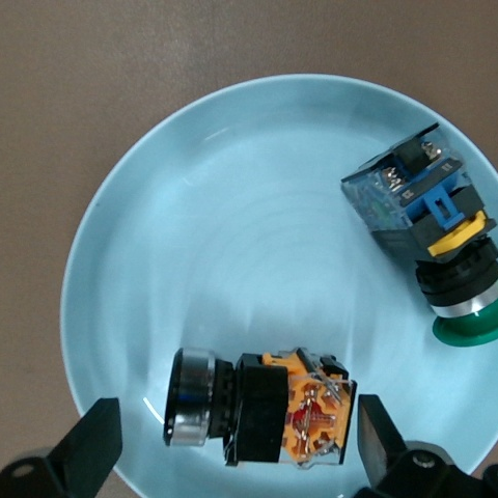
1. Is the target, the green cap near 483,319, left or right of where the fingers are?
Right, judging by the image.
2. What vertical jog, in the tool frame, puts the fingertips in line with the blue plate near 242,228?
Move the gripper 0.072 metres up.
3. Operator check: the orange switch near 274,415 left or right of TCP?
Right, as far as I can tell.
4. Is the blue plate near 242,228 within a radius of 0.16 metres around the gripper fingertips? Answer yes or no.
yes
